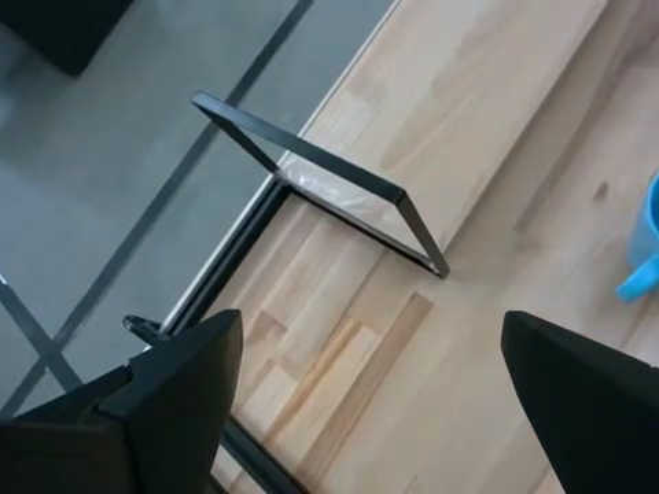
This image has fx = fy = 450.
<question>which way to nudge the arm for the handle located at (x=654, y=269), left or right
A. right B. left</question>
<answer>A</answer>
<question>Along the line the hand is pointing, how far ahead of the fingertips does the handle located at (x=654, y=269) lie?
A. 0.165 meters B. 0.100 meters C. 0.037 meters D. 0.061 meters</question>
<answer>A</answer>
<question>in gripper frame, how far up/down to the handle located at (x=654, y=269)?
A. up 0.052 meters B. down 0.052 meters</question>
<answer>B</answer>
